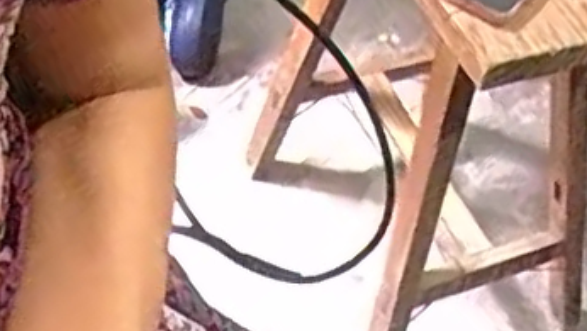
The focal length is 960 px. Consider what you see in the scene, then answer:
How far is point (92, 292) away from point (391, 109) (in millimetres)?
889

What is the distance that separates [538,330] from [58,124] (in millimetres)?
983

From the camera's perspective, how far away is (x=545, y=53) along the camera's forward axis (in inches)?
32.08

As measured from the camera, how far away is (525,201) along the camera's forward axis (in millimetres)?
1389

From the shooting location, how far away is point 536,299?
1.266m

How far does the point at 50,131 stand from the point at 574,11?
58.8cm

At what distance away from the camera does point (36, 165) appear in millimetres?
390

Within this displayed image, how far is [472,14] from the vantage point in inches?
32.30

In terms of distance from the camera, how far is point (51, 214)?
38.0 centimetres

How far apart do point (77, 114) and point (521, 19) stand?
52.8cm

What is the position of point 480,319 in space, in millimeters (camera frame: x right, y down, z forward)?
(244, 200, 1247)

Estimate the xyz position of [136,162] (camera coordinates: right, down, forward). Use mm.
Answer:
(-62, -2, 389)

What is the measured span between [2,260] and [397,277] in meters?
0.685

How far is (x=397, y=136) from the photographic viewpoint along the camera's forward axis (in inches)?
47.25

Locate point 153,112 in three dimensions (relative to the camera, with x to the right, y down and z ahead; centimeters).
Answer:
(-5.7, -2.2, 40.2)

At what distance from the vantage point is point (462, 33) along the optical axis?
0.823 metres

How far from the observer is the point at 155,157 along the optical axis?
1.306ft

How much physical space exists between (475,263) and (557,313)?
207 millimetres
